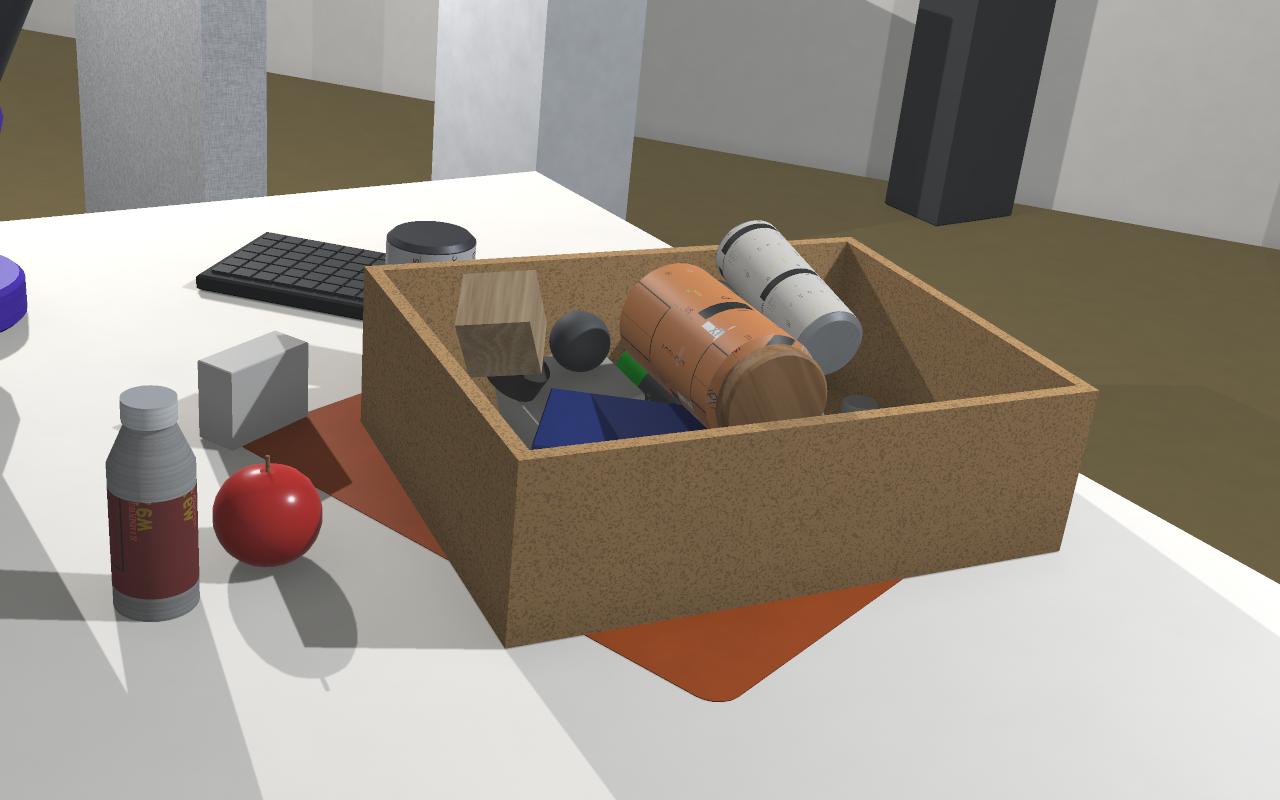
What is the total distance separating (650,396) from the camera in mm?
1080

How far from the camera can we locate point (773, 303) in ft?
3.453

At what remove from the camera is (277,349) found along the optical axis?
1057mm

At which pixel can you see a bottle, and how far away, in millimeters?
(152, 509), 819 millimeters

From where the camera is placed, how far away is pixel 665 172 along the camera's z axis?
421.3 centimetres

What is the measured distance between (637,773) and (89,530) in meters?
0.388

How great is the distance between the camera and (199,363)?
3.373 ft

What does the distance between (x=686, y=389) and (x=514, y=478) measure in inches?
6.31

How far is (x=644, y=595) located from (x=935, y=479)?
0.666 feet

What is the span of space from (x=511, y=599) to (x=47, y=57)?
4.395 metres

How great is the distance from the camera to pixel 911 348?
3.742 feet

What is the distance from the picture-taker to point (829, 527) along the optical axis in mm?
925

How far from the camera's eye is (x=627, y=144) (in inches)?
93.73

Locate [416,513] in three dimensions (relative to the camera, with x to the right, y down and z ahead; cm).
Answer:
(-14.6, 7.4, 98.6)

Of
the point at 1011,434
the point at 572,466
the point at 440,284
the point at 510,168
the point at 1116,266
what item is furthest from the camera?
the point at 1116,266

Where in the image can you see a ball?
(579, 341)

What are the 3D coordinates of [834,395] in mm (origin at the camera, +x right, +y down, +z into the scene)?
(157, -4, 1219)

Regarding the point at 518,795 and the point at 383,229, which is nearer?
the point at 518,795

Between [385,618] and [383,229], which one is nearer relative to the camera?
[385,618]
